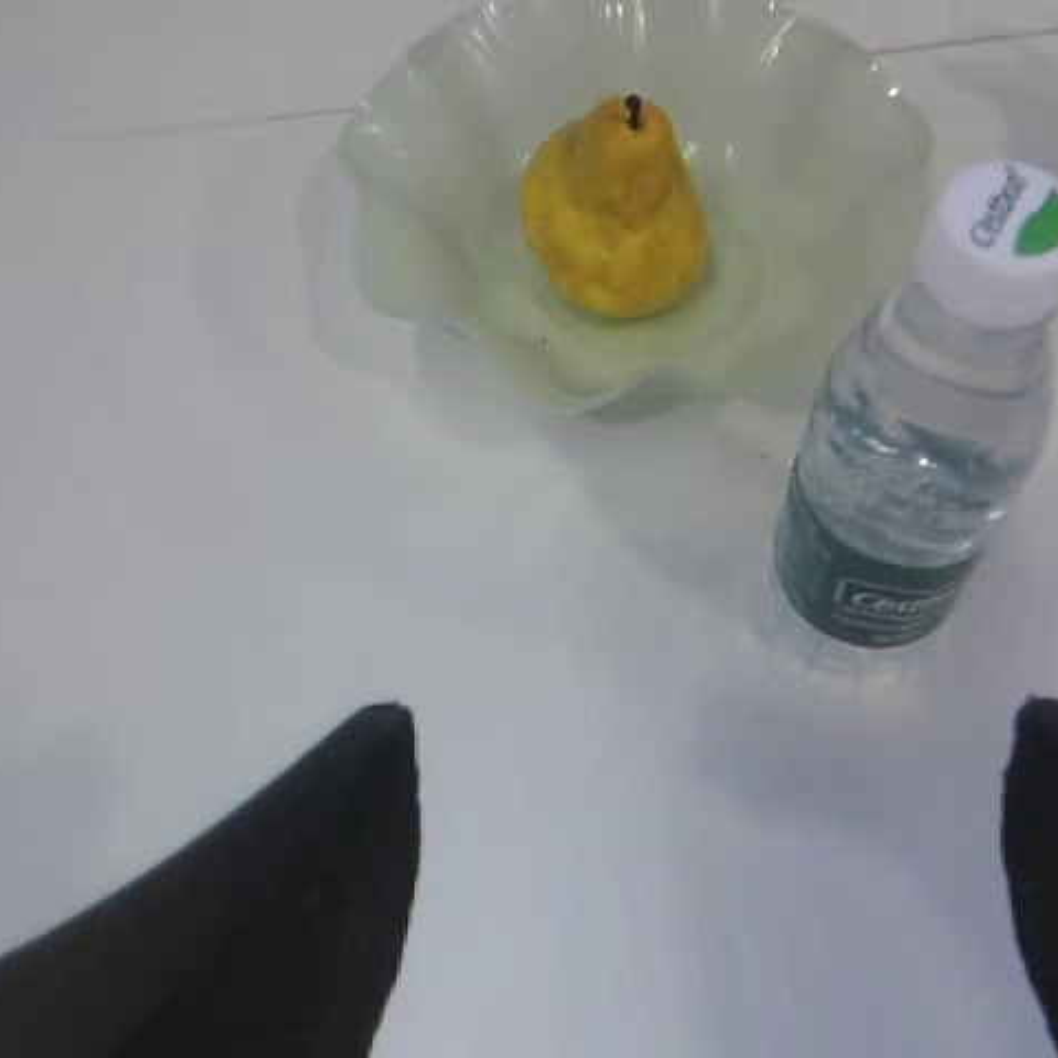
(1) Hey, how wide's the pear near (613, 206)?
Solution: approximately 6.4 centimeters
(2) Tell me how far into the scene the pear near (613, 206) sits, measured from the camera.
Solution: approximately 37.4 centimeters
